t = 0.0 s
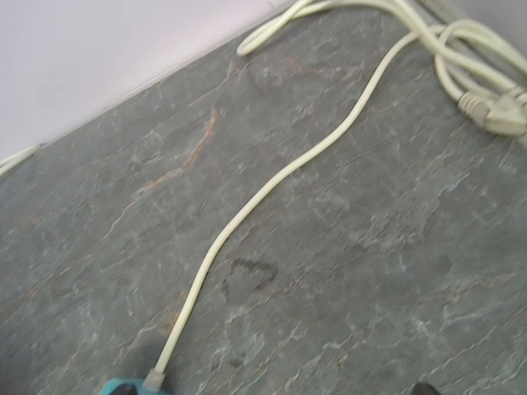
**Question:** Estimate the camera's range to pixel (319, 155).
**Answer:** That's 298 millimeters.

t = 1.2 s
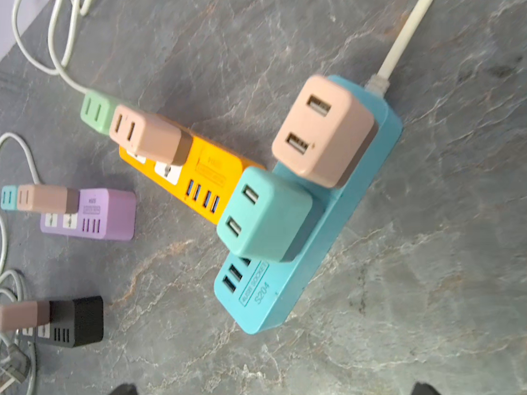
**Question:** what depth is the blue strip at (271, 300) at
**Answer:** 198 millimeters, roughly.

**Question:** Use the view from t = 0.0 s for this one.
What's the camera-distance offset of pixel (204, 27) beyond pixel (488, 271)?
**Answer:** Looks like 227 millimeters.

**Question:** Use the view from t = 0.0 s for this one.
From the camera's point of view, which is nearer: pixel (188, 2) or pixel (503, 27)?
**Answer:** pixel (503, 27)

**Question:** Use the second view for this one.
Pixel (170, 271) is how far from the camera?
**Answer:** About 304 millimeters from the camera.

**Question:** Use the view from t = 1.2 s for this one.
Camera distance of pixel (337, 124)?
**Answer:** Around 138 millimeters.

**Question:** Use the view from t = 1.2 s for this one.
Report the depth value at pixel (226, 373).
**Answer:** Roughly 251 millimeters from the viewpoint.

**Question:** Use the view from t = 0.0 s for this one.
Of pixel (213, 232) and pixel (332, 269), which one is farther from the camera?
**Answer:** Pixel (213, 232).

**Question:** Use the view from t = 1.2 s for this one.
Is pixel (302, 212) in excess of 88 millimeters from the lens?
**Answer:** yes

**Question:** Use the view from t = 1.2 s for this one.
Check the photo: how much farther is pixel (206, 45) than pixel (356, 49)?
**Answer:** Looks like 90 millimeters.

